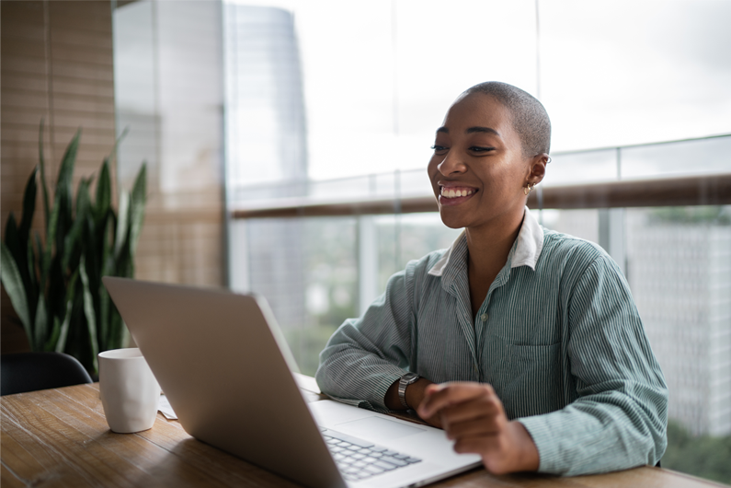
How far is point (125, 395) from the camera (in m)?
1.092
